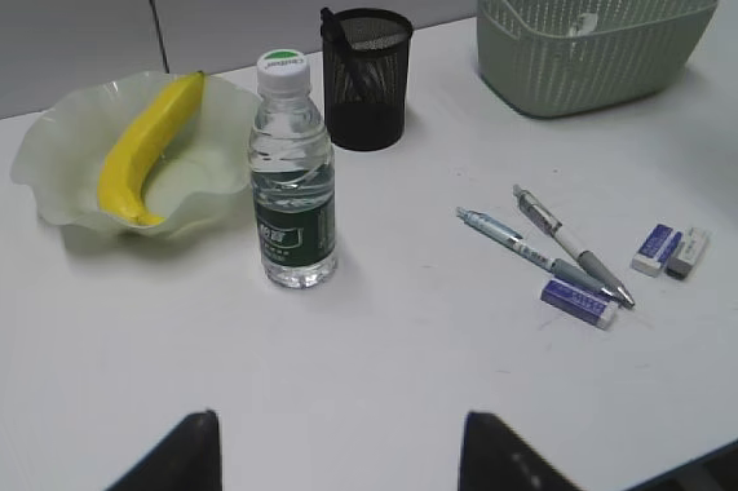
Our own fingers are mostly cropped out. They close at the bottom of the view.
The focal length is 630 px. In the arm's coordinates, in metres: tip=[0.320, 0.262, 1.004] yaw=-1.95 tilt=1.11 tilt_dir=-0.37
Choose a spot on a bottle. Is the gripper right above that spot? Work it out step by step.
Bottle: pixel (291, 149)
Where the gripper would land: below the picture
Gap right in the picture: about -0.028 m
Gap up in the picture: about 0.277 m
Picture right, in the arm's axes = (cos(yaw), sin(yaw)) = (cos(-1.95), sin(-1.95)) = (-0.370, -0.929)
Picture up, in the arm's axes = (-sin(yaw), cos(yaw)) = (0.929, -0.370)
Move = gap right * picture right + gap up * picture up = -0.028 * (-0.370, -0.929) + 0.277 * (0.929, -0.370) = (0.268, -0.076) m
Target = tip + move = (0.320, 0.262) + (0.268, -0.076) = (0.588, 0.186) m
Length of the move = sqrt(0.268^2 + (-0.076)^2) = 0.279 m
Lined up (within 0.02 m)? 0.279 >= 0.02, so no
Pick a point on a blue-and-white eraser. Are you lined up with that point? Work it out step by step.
Blue-and-white eraser: pixel (564, 296)
Where the gripper would land: below the picture
Gap right in the picture: about 0.164 m
Gap up in the picture: about 0.252 m
Picture right, in the arm's axes = (cos(yaw), sin(yaw)) = (cos(-1.95), sin(-1.95)) = (-0.370, -0.929)
Picture up, in the arm's axes = (-sin(yaw), cos(yaw)) = (0.929, -0.370)
Move = gap right * picture right + gap up * picture up = 0.164 * (-0.370, -0.929) + 0.252 * (0.929, -0.370) = (0.173, -0.246) m
Target = tip + move = (0.320, 0.262) + (0.173, -0.246) = (0.493, 0.016) m
Length of the move = sqrt(0.173^2 + (-0.246)^2) = 0.301 m
Lined up (within 0.02 m)? 0.301 >= 0.02, so no
